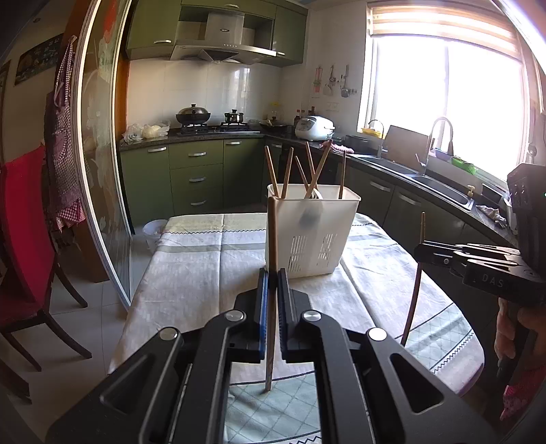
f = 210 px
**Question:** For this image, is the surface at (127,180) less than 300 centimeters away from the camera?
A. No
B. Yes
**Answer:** B. Yes

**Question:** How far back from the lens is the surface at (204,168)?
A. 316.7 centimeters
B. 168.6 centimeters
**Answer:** B. 168.6 centimeters

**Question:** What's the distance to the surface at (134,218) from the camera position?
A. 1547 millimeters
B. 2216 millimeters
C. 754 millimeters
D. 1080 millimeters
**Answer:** A. 1547 millimeters

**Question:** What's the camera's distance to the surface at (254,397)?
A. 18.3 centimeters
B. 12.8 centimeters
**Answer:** A. 18.3 centimeters

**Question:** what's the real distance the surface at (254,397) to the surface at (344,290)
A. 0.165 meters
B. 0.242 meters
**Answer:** B. 0.242 meters

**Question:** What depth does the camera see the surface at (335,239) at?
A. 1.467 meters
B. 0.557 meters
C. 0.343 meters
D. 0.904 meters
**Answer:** C. 0.343 meters

